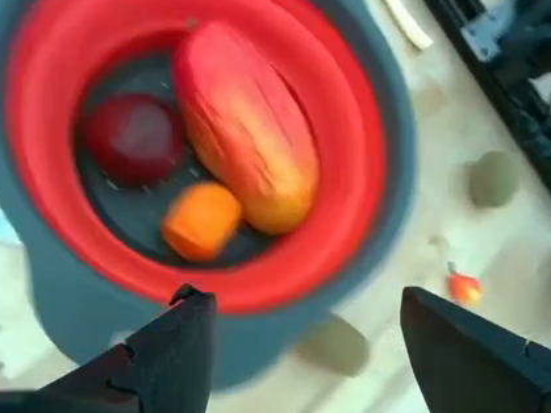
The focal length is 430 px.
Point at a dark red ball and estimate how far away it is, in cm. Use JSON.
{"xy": [132, 138], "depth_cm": 20.6}
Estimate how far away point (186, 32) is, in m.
0.241
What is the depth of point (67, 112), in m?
0.200
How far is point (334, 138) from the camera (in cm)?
24.8
